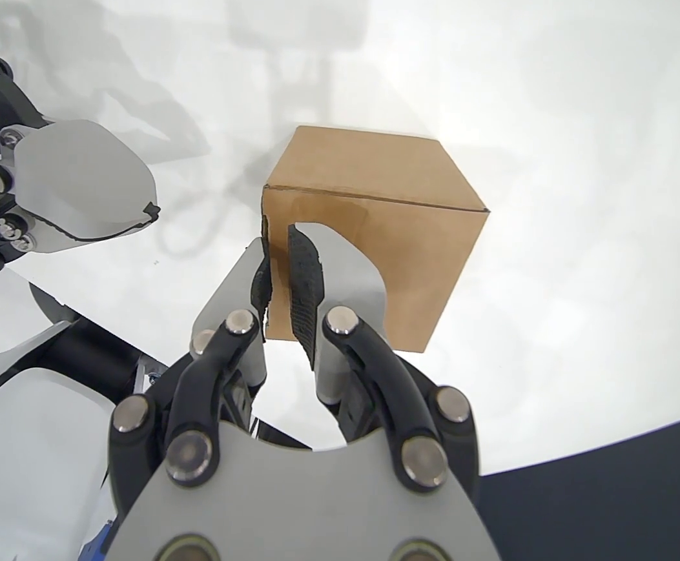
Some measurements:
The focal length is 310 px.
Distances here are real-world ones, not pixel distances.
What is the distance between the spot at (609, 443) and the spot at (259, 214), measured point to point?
0.486 m
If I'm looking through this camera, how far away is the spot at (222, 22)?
0.136 m
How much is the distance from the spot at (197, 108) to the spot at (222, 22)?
0.047 m
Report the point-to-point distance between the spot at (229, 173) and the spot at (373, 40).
0.114 m
